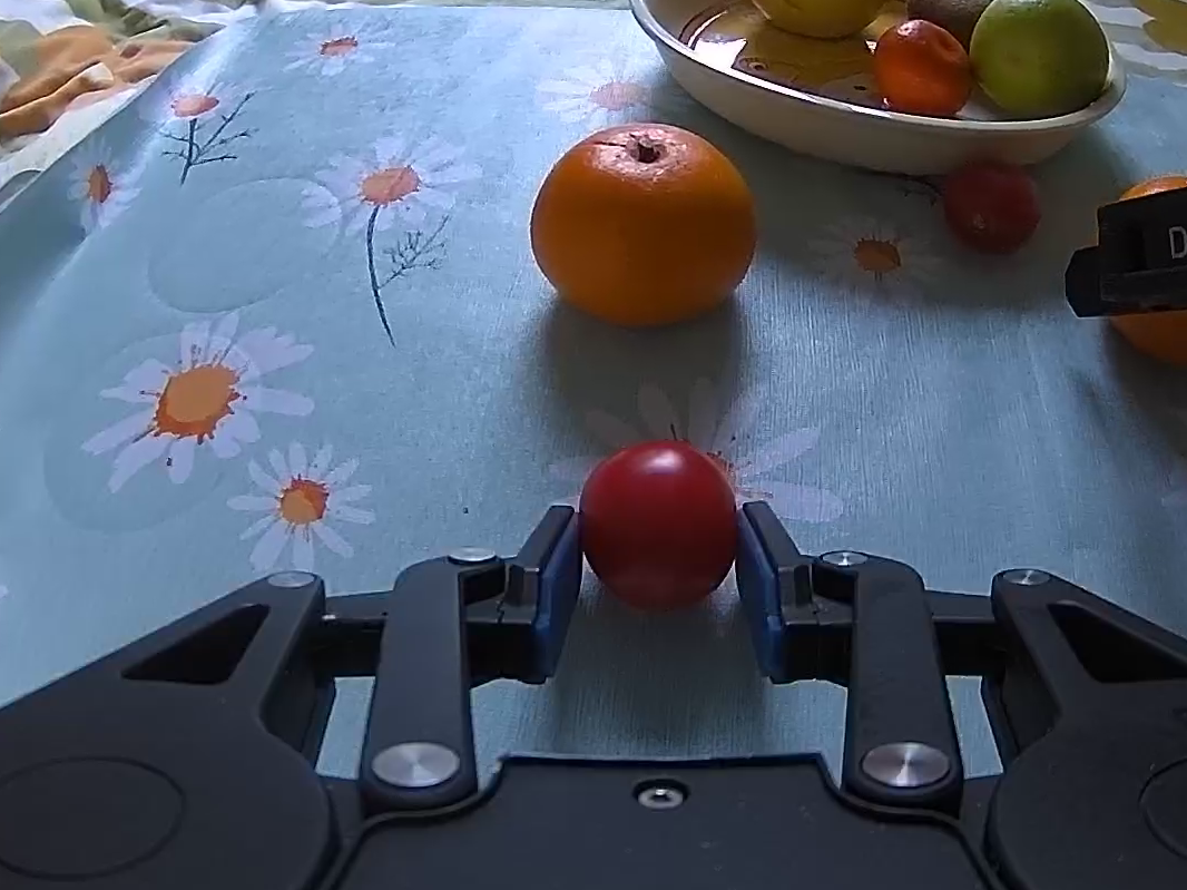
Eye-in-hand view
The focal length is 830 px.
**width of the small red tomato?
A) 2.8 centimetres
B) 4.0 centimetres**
A

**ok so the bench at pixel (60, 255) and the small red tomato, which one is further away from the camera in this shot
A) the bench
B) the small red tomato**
A

